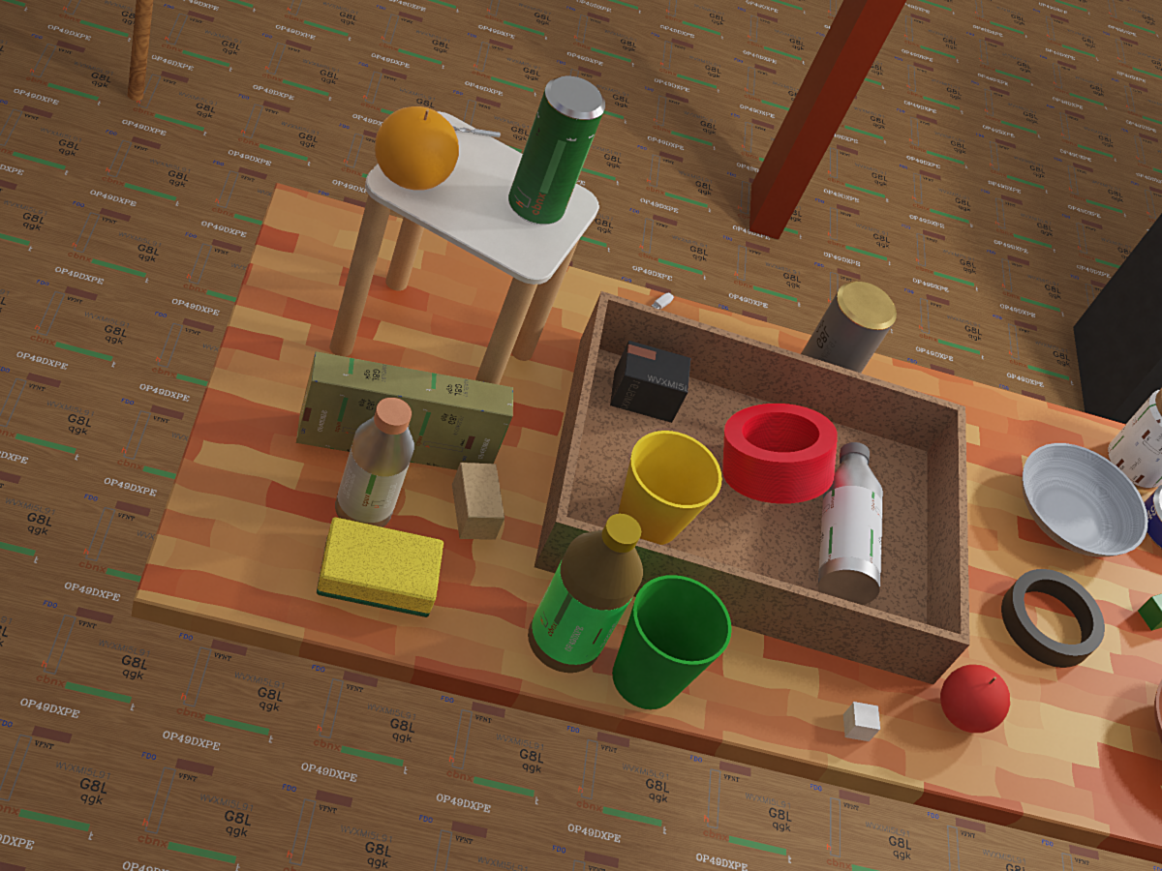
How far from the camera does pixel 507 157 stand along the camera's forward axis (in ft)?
4.888

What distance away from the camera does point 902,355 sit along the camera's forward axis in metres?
3.068

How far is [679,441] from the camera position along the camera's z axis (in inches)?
60.26

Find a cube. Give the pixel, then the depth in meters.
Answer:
(861, 721), 1.458 meters

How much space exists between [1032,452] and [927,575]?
0.209 meters

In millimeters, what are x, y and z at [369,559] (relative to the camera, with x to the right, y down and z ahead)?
(-184, 108, 1406)

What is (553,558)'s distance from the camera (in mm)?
1475

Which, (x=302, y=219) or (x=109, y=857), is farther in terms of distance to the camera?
(x=109, y=857)

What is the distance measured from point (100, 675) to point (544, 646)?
1.017 m

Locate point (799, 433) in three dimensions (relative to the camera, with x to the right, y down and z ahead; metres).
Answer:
(0.220, -0.002, 1.623)

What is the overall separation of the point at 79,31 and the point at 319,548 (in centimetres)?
188.4

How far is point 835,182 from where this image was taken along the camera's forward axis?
10.948ft

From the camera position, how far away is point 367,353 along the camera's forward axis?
1.590 m

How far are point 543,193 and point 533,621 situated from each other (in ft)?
1.241

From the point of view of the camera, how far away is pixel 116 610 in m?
2.271

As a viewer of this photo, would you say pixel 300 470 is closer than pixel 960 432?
Yes

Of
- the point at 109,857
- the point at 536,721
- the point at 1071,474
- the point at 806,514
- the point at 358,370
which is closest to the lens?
the point at 358,370

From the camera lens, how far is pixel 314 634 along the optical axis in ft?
4.529
